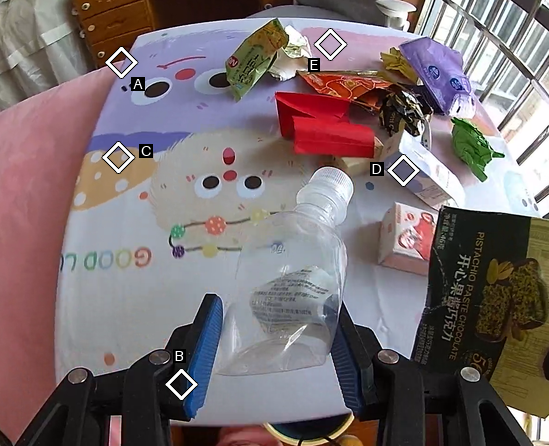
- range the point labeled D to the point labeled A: 778 millimeters
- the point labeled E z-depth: 440 millimeters
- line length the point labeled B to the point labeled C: 328 millimeters
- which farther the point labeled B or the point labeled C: the point labeled C
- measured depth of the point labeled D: 266 millimeters
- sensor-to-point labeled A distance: 625 millimeters
